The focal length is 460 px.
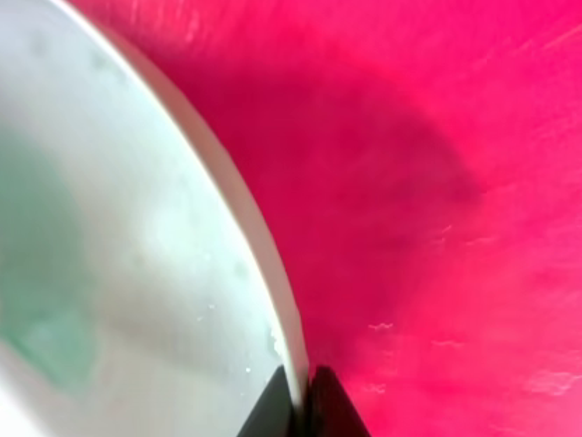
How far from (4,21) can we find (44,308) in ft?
0.288

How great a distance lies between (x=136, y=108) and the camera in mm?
119

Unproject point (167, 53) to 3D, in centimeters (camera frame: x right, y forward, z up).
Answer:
(-4.2, 15.5, 5.6)

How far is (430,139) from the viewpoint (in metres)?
0.142

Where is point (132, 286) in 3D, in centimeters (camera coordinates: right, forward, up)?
(-4.8, 13.9, -2.1)

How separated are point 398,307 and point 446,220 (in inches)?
1.31

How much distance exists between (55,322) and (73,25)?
3.67 inches

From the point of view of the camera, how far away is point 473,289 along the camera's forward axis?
0.481 feet

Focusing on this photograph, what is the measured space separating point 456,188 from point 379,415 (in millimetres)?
84

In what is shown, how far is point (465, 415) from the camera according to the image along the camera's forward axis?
153 mm

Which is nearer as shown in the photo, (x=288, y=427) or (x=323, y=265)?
(x=288, y=427)

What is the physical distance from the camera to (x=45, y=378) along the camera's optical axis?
0.501 ft

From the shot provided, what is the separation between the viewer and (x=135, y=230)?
0.134 m

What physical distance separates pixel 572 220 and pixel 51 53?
6.25 inches

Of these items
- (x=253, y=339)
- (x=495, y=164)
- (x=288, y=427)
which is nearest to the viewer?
(x=288, y=427)

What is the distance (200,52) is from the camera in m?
0.153

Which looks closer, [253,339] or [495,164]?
[253,339]

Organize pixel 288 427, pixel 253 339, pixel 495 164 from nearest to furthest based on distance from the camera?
pixel 288 427, pixel 253 339, pixel 495 164

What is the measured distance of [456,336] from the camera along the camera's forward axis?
15.0 centimetres

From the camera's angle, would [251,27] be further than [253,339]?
Yes

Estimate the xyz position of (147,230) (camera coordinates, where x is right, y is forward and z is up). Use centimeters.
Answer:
(-4.1, 13.2, -0.3)

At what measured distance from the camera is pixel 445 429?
0.156 m
